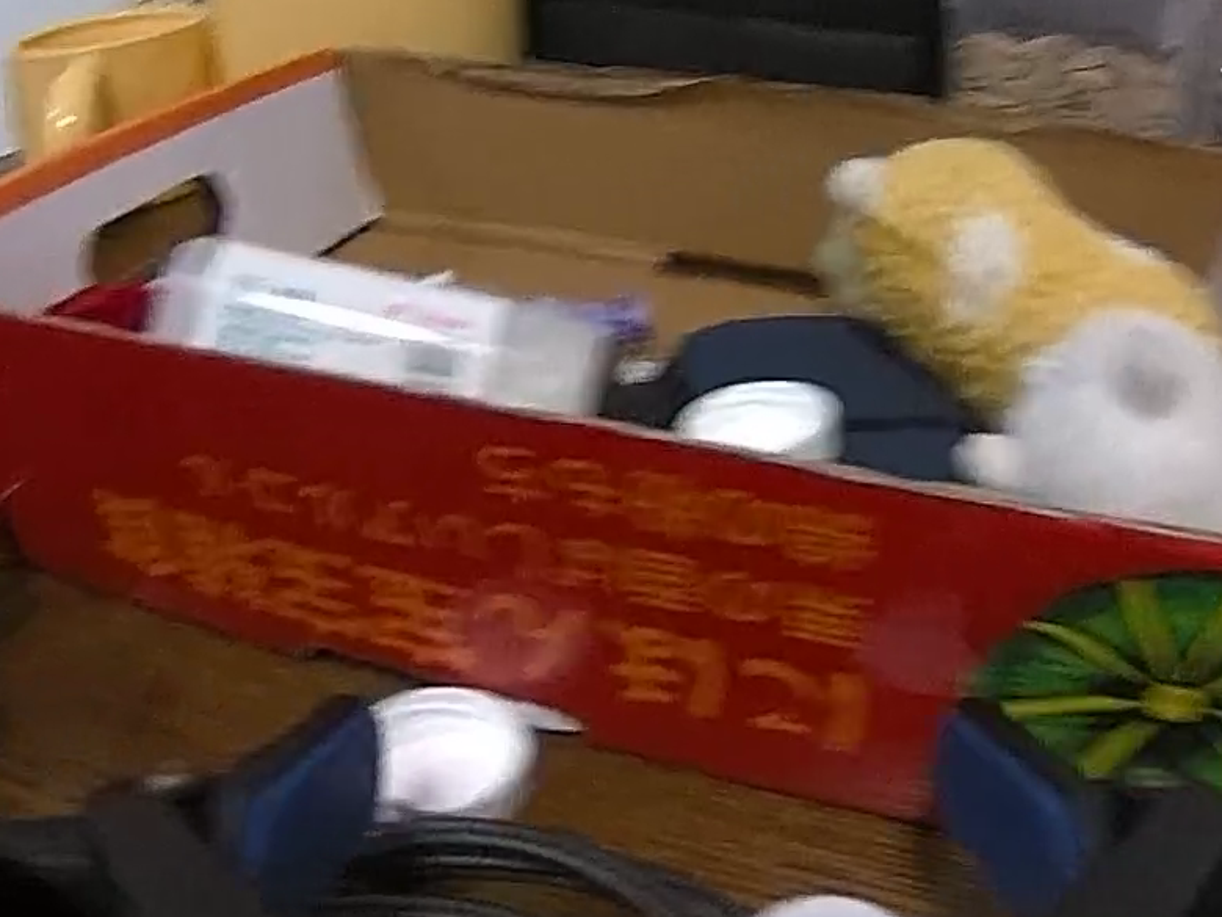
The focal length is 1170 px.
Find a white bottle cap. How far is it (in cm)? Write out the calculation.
Pixel: (770, 417)
Edge pixels: (681, 410), (842, 424)
Span in the image = √((842 − 681)² + (424 − 410)²) = 162 px
True span ≈ 3.3 cm
Distance = focal length × true span ÷ span in the image = 1170 × 3.3 ÷ 162 = 23.8 cm
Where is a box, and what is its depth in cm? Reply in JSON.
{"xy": [735, 615], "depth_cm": 17.5}
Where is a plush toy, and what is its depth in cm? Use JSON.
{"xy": [1100, 361], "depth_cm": 20.9}
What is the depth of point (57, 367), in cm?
19.8
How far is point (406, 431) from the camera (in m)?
0.176
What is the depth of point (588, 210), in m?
0.401
